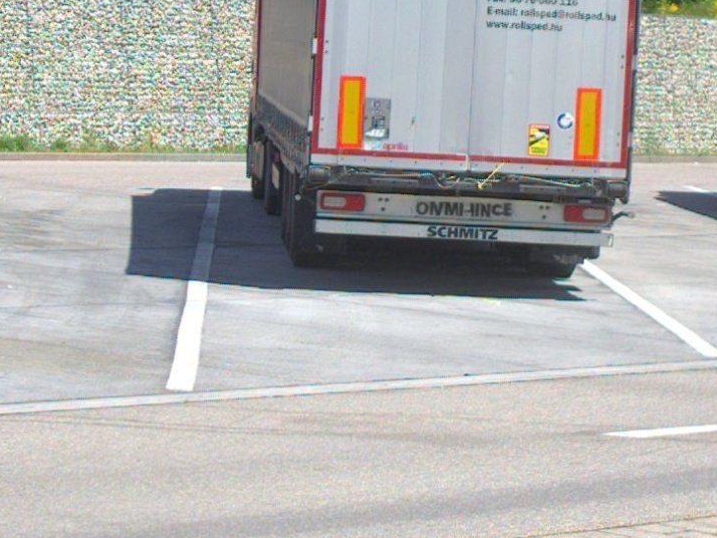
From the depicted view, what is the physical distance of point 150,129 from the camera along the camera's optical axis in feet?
178

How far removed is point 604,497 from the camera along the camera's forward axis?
44.4 ft

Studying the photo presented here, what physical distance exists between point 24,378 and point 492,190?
11.5m

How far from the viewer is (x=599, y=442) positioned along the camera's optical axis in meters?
16.2

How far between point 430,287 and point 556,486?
13.5 m

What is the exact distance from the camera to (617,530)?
40.6ft

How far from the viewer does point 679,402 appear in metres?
18.9

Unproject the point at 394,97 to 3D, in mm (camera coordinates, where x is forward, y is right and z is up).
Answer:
(26578, 286, 1326)

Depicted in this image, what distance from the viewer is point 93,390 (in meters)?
18.8

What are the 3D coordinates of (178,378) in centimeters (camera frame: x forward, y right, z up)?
(1957, -103, -62)

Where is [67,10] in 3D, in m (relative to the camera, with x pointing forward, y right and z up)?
(53.20, -4.55, 4.02)

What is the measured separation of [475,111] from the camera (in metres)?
26.9

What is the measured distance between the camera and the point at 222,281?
89.0 ft

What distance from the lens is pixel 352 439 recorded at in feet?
53.0

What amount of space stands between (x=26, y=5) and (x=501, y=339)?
3045cm
